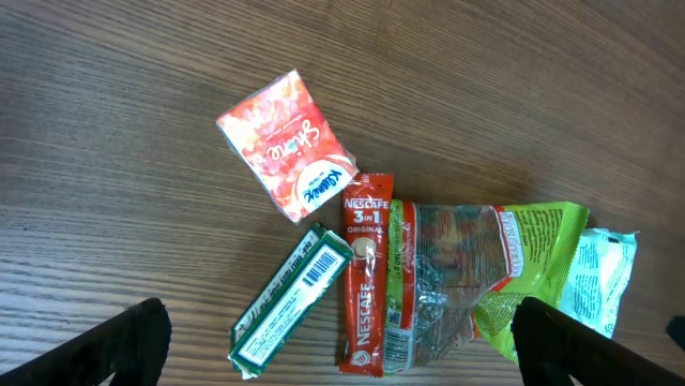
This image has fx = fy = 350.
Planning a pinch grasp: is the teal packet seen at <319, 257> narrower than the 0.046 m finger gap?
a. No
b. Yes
b. Yes
